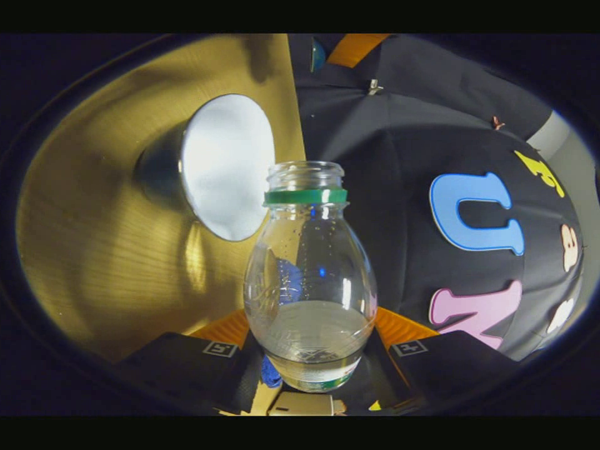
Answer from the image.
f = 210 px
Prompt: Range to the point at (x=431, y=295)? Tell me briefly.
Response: Measured from the camera, the point at (x=431, y=295) is 42.3 cm away.

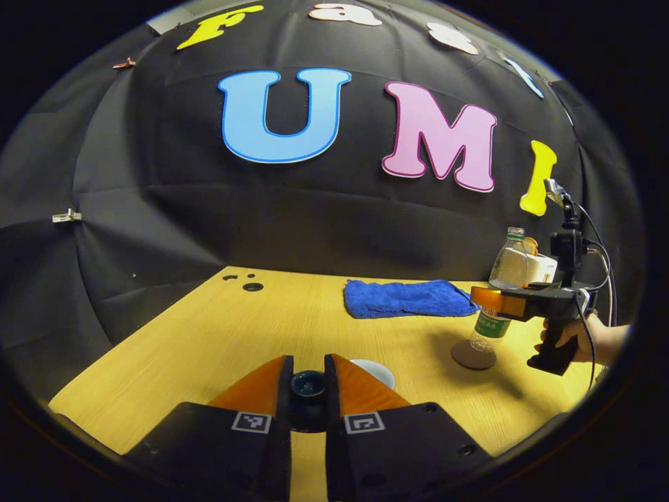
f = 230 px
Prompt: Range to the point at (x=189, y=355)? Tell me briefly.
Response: Measured from the camera, the point at (x=189, y=355) is 26.2 cm away.

